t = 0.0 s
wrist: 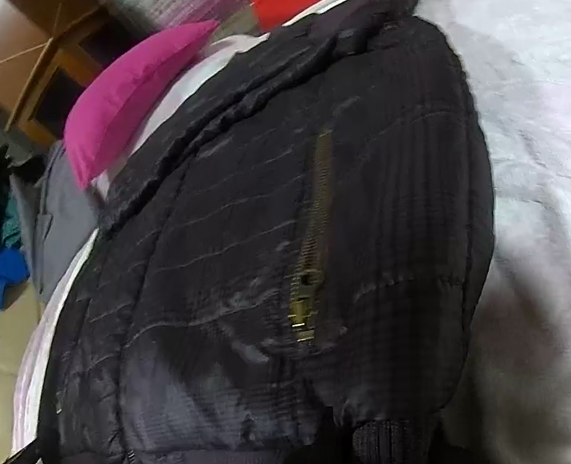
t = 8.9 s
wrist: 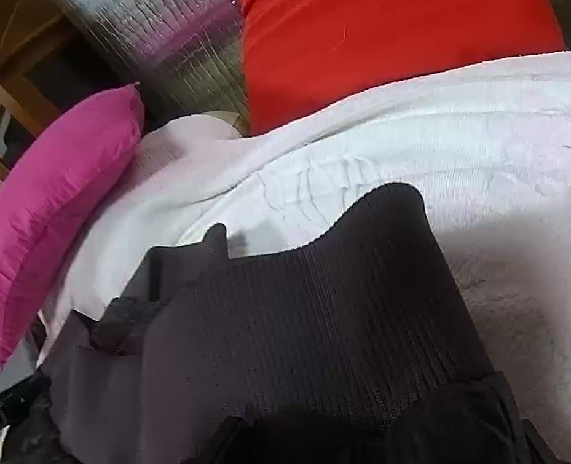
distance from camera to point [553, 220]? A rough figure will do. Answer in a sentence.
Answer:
Point [553, 220] sits about 14 centimeters away.
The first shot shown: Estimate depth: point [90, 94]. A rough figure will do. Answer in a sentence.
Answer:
I'd say 70 centimeters.
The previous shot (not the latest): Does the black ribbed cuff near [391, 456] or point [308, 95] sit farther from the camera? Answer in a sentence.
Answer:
Point [308, 95] lies farther out.
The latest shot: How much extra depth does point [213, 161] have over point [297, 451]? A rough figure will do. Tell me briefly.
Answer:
Around 32 centimeters deeper.
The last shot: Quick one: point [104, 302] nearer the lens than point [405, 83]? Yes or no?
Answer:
no
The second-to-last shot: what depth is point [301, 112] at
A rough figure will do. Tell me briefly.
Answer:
Close to 28 centimeters.
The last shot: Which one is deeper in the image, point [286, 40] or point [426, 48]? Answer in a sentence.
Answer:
Point [286, 40] is more distant.
